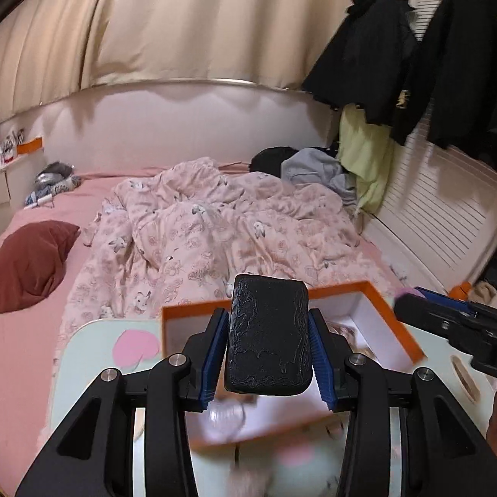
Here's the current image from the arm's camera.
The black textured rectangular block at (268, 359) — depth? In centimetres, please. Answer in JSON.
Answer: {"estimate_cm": 9.2}
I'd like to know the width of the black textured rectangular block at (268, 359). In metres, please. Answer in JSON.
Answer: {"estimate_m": 0.036}
